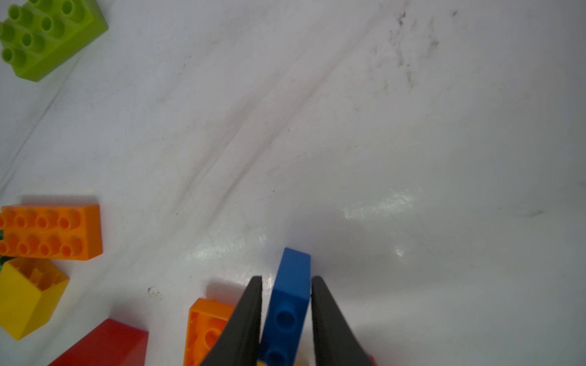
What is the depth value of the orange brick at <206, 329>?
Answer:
11.8 cm
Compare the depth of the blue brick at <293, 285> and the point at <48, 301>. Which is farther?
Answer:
The point at <48, 301>
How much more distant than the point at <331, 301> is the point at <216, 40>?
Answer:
4.2 cm
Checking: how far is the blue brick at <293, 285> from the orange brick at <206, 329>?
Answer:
7.3 cm
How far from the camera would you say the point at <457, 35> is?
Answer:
10.3 cm
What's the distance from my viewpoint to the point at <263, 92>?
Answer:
11.6 cm
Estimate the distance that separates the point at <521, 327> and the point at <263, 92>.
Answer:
18.0 cm
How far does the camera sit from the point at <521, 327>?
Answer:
10.7 cm
